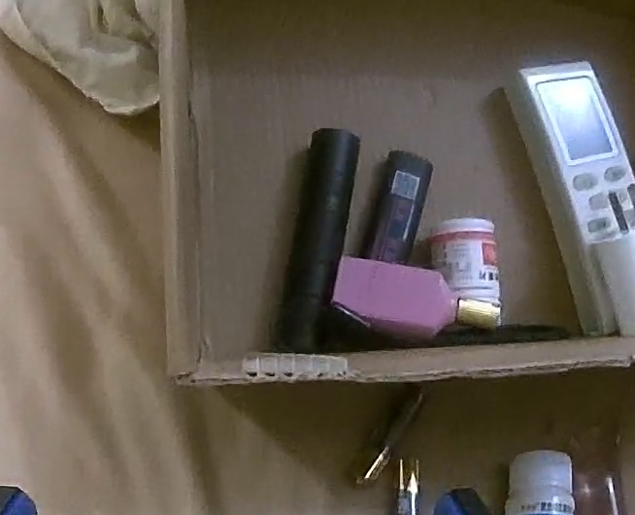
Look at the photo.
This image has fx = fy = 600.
Input: So how far is the spot at (x=85, y=54) from the spot at (x=146, y=208) in m? No need to be exact.
Output: 0.08 m
Input: Please tell me the depth of the spot at (x=578, y=224) as seen from the camera. I need it in m. No need to be exact.
Output: 0.24 m
Input: What is the direct line distance between the spot at (x=578, y=224) and the spot at (x=442, y=312) in m? No need to be exact.
Output: 0.08 m
